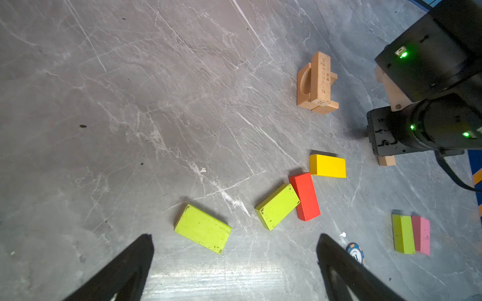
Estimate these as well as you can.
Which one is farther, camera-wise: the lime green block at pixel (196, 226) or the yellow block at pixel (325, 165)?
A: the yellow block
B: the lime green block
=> A
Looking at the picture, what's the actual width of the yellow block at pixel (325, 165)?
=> 3.0 centimetres.
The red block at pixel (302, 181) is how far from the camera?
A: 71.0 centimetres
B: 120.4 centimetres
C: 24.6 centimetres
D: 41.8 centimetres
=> C
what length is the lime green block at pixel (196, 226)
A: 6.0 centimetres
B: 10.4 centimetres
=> A
